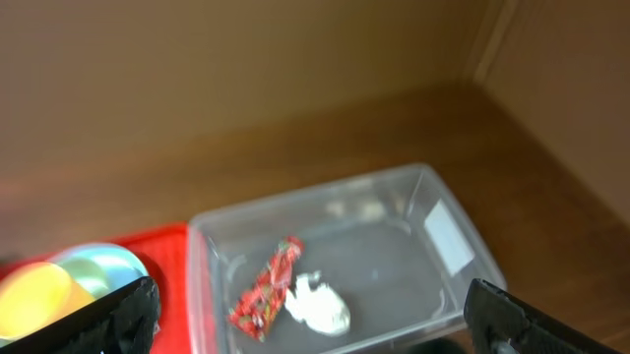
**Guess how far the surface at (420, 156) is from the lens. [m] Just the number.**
0.570

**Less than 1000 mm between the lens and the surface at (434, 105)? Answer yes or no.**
yes

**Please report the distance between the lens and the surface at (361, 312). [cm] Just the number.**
40.5

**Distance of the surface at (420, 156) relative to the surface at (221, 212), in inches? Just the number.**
14.3

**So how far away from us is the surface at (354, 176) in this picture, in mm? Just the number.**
544

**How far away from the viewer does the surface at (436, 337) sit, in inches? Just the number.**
14.1

